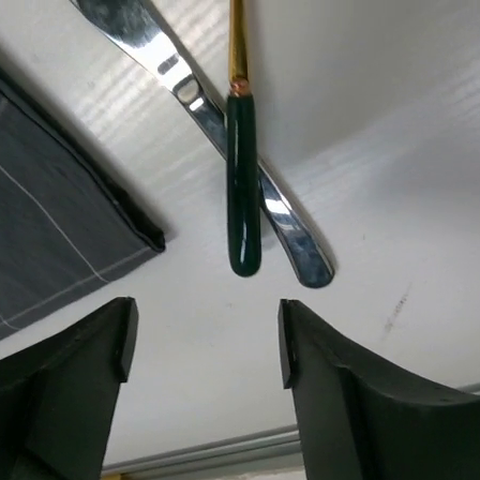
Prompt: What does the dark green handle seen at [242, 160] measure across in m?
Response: 0.013

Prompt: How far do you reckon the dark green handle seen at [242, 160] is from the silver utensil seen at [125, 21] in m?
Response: 0.066

